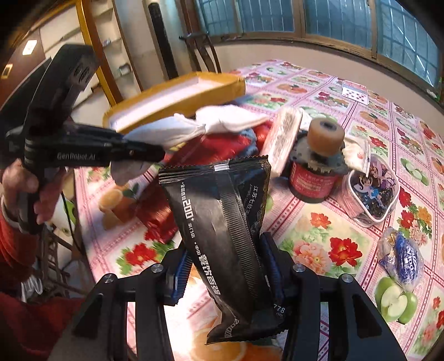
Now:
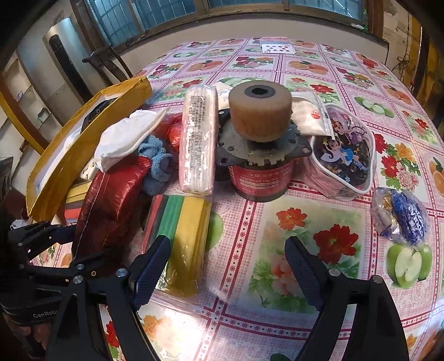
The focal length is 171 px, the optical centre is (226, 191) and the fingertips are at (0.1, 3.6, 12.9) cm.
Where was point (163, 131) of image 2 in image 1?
[253, 127]
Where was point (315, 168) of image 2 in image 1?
[347, 191]
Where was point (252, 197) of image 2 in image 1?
[299, 195]
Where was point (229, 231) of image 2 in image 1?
[275, 211]
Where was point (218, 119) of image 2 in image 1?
[297, 133]
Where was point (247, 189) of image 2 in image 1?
[299, 186]
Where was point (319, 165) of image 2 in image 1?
[351, 189]
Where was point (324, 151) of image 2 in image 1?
[358, 183]
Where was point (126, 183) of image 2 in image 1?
[226, 149]
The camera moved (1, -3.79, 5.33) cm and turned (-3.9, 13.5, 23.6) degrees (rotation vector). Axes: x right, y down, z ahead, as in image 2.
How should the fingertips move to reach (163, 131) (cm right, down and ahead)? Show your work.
In image 1: (253, 127)
Lens distortion: too large to triangulate
Depth by eye ≈ 16.3 cm
Right of the camera ≈ -6.6 cm
Down from the camera ≈ -6.3 cm
Offset = (right, down, depth) − fingertips = (-6.6, -6.3, 16.3) − (0.1, 3.6, 12.9) = (-6.7, -9.9, 3.4) cm
Between the fingers? no
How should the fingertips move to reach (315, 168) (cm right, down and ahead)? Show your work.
In image 1: (347, 191)
Lens distortion: too large to triangulate
Depth by eye ≈ 11.9 cm
Right of the camera ≈ 6.9 cm
Down from the camera ≈ -1.7 cm
Offset = (right, down, depth) − fingertips = (6.9, -1.7, 11.9) − (0.1, 3.6, 12.9) = (6.8, -5.3, -1.0) cm
Between the fingers? no
